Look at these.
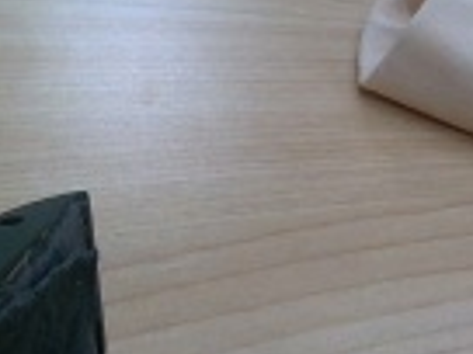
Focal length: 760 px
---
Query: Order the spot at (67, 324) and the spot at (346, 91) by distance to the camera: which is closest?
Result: The spot at (67, 324)
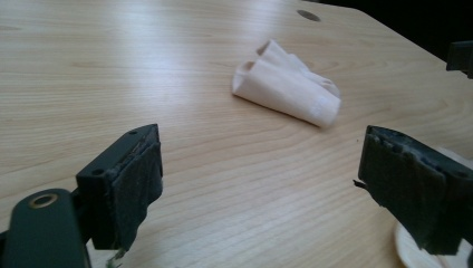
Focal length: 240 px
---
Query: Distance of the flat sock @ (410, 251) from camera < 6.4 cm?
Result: No
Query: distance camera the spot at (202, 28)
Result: Around 29.4 cm
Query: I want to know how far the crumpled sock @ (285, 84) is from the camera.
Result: Around 19.9 cm
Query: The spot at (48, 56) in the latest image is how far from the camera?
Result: Around 18.1 cm
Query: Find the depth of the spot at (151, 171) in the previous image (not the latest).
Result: Around 16.9 cm
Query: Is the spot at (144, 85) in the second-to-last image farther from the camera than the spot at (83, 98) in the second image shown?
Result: Yes
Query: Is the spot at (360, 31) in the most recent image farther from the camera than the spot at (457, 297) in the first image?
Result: Yes
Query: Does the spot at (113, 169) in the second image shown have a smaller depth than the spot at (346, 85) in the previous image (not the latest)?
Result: Yes
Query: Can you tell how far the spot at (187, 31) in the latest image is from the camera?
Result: Around 27.6 cm
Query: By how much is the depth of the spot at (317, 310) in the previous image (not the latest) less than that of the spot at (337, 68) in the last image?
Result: 17.6 cm
